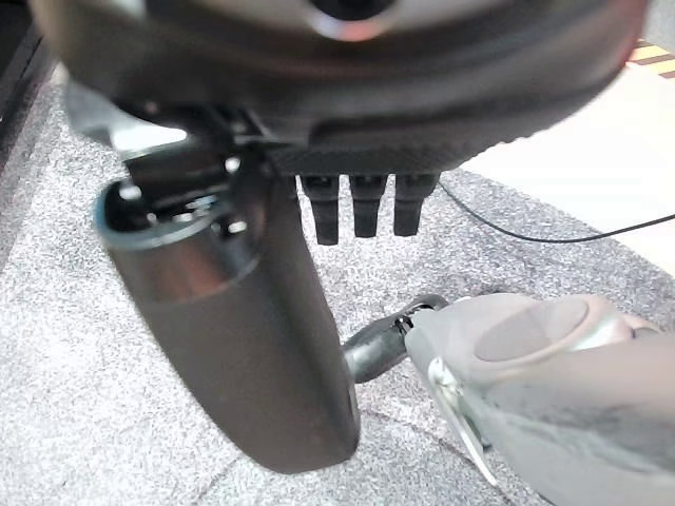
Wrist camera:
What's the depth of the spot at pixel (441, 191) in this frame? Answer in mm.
Roughly 527 millimeters.

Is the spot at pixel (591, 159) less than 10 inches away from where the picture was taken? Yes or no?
No.

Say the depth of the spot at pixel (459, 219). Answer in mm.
Roughly 516 millimeters.

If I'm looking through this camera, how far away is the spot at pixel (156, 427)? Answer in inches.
Roughly 16.9 inches.

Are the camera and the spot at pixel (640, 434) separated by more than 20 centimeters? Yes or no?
No.

